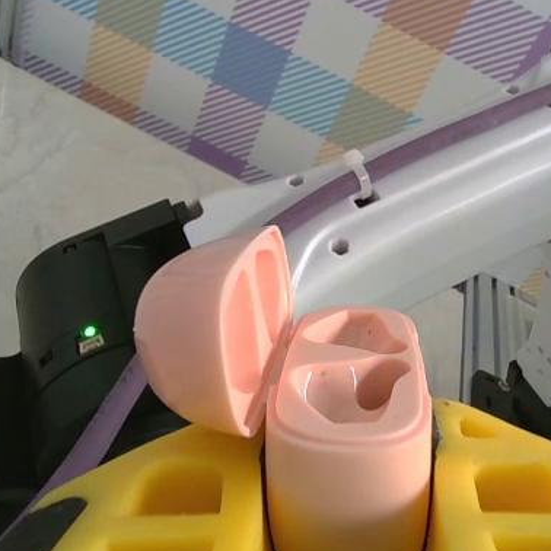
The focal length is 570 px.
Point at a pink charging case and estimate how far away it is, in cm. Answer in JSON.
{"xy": [340, 388], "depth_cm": 7.4}
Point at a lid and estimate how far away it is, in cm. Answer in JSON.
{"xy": [213, 321], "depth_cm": 6.5}
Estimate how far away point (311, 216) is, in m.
0.18
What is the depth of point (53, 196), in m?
0.59
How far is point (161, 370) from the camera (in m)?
0.07
